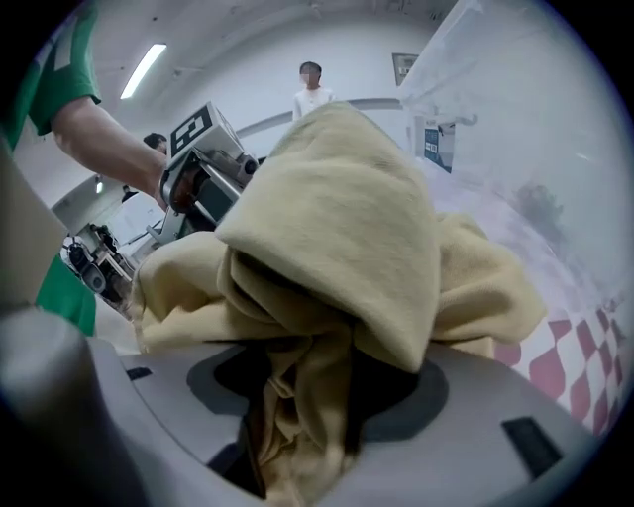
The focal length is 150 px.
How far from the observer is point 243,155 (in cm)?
14.8

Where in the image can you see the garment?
[338,227]

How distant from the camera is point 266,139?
2306 mm

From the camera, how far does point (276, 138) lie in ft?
7.469

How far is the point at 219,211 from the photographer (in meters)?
0.097
